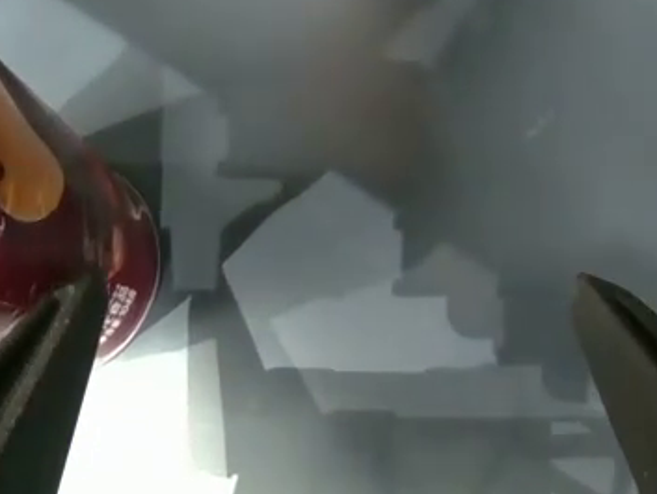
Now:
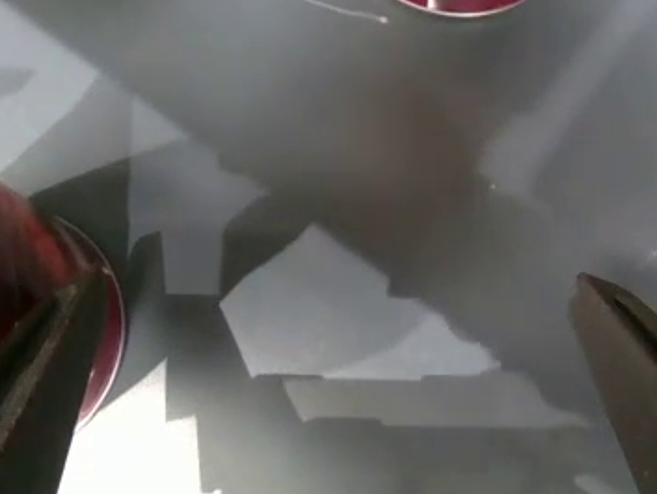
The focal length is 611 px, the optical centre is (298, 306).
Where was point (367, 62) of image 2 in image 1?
[369, 22]
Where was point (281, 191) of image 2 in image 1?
[297, 137]
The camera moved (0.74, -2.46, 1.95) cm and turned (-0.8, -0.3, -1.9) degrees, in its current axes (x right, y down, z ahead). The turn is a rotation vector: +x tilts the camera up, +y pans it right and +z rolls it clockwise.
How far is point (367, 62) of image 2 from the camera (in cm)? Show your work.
In image 1: (369, 22)
Lens distortion: small
Corrected for the turn = (369, 22) rotated by (0.8, 0.3, 1.9) degrees = (382, 14)
Shift in y = 14 - 62 = -48 px
Pixels from centre = 14 - 306 = -292 px
Depth = (focal length * move down - pixels from centre * move ahead) / shift = (611 * (-2.46) - (-292) * 1.95) / (-48) = (-1503.06 - (-569.4)) / (-48) = -933.66 / (-48) = 19.5 cm
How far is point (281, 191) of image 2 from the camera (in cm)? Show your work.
In image 1: (297, 137)
Lens distortion: small
Corrected for the turn = (297, 137) rotated by (0.8, 0.3, 1.9) degrees = (306, 128)
Shift in y = 128 - 191 = -63 px
Pixels from centre = 128 - 306 = -178 px
Depth = (focal length * move down - pixels from centre * move ahead) / shift = (611 * (-2.46) - (-178) * 1.95) / (-63) = (-1503.06 - (-347.1)) / (-63) = -1155.96 / (-63) = 18.3 cm
